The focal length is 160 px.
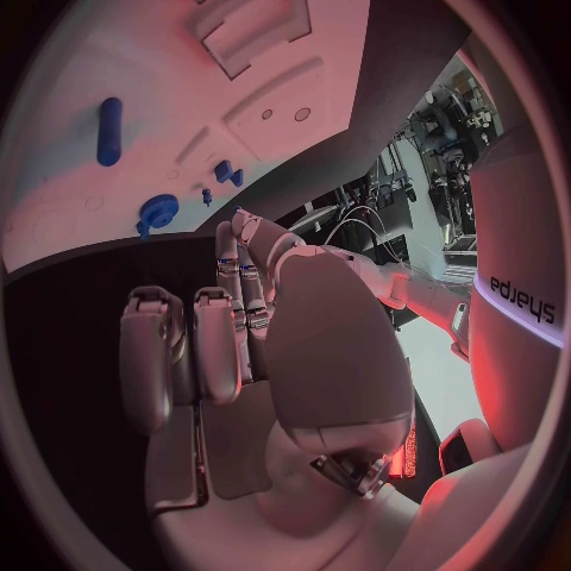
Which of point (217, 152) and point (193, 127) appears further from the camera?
point (217, 152)

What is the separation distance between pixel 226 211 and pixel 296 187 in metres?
0.217

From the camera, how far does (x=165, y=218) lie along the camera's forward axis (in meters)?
0.200

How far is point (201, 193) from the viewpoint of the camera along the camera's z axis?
9.29 inches

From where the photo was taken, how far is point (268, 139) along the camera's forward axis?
0.184 m

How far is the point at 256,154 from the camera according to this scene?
20.4cm

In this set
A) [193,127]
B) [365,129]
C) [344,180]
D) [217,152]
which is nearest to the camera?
[193,127]

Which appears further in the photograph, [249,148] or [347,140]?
[347,140]

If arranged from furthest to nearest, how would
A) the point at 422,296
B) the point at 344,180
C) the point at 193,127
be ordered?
the point at 344,180
the point at 422,296
the point at 193,127

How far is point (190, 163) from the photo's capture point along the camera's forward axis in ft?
0.497

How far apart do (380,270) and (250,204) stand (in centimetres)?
39.5

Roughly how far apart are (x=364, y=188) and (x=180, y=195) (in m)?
0.813

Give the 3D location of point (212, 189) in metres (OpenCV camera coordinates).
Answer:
(-0.119, -0.132, 0.244)

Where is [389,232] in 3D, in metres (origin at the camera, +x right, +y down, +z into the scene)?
(1.047, -0.405, 1.309)

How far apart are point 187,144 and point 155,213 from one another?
0.103 m

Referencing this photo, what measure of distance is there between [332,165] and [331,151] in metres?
0.091

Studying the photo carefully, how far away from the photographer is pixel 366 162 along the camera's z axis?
0.439 m

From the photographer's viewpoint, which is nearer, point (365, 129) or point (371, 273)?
point (365, 129)

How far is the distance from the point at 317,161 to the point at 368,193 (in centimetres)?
52.9

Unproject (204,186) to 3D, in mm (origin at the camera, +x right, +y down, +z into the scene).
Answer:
(-124, -127, 221)

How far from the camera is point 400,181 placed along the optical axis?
1.145 m

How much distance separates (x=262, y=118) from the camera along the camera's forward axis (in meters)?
0.142

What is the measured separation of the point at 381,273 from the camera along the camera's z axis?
1.344 ft
